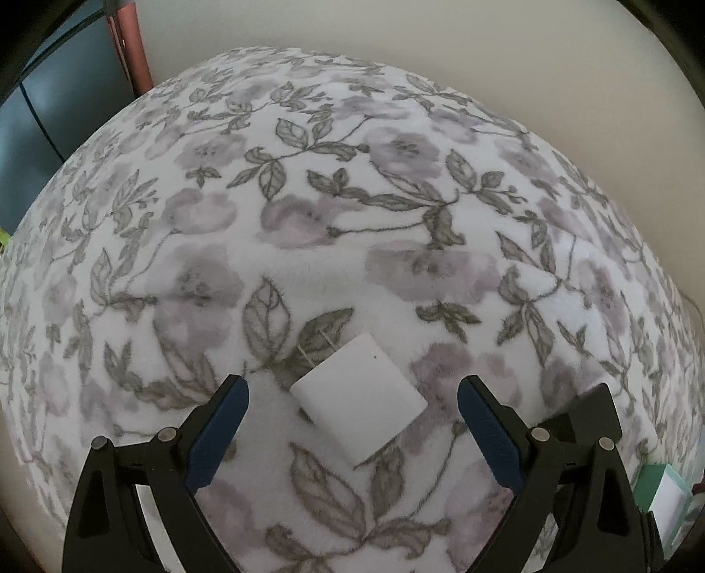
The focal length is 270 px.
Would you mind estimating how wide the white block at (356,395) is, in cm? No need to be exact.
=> 4 centimeters.
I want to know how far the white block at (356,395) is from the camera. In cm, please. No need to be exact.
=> 10 centimeters.
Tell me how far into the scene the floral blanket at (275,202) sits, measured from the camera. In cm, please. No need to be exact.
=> 16 centimeters.
